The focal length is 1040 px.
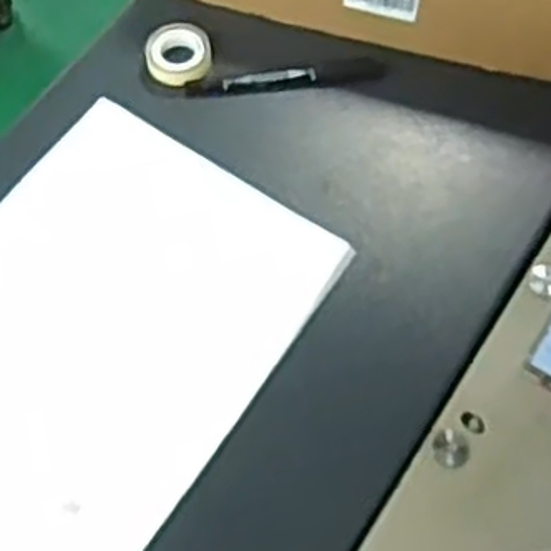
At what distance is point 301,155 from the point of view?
0.690 m

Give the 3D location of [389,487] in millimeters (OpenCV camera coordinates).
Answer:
(60, 111, 584)

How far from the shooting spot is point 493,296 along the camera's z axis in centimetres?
63.9

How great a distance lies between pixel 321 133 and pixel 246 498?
248mm

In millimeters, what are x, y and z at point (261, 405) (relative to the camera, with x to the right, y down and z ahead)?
(-9, 71, 598)

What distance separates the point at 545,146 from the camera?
0.699 metres

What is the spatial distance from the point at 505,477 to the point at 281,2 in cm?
34.3

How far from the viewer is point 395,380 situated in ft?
1.999

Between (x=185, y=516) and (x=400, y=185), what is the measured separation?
0.251m

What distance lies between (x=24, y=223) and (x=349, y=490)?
59.3 centimetres

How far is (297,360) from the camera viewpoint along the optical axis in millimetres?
611

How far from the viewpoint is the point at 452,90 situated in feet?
2.352

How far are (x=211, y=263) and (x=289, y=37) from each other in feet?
1.434

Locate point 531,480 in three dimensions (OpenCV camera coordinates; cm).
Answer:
(13.6, 10.7, 58.9)

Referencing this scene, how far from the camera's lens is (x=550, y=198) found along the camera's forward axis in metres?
0.676

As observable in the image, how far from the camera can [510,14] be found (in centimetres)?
67.1

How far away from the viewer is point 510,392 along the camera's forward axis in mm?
609
